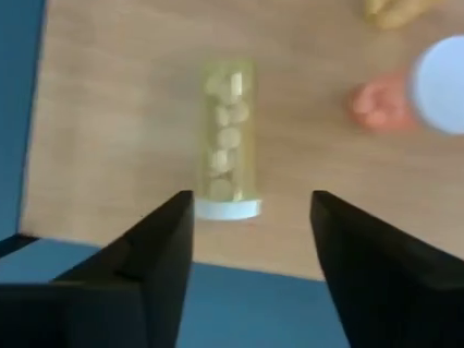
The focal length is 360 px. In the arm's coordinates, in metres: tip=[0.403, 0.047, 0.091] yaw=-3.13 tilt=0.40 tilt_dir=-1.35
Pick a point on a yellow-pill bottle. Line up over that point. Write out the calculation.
Yellow-pill bottle: pixel (228, 141)
Going straight down, the gripper lands at: (261, 193)
Gap right in the image: about -0.015 m
Gap up in the image: about 0.024 m
Image right, in the arm's axes = (cos(yaw), sin(yaw)) = (cos(-3.13), sin(-3.13)) = (-1.000, -0.012)
Image up, in the arm's axes = (-sin(yaw), cos(yaw)) = (0.012, -1.000)
Move = gap right * image right + gap up * image up = -0.015 * (-1.000, -0.012) + 0.024 * (0.012, -1.000) = (0.015, -0.024) m
Target = tip + move = (0.403, 0.047) + (0.015, -0.024) = (0.418, 0.023) m
Length of the move = sqrt(0.015^2 + (-0.024)^2) = 0.028 m
Lined up already (within 0.02 m)? 0.028 >= 0.02, so no
